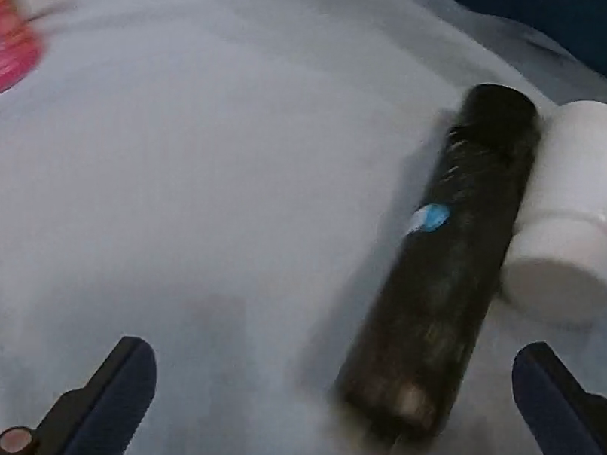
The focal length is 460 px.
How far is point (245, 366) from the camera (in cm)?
15.7
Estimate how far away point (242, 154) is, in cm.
21.5
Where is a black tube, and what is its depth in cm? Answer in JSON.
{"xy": [403, 372], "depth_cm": 12.0}
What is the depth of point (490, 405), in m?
0.143
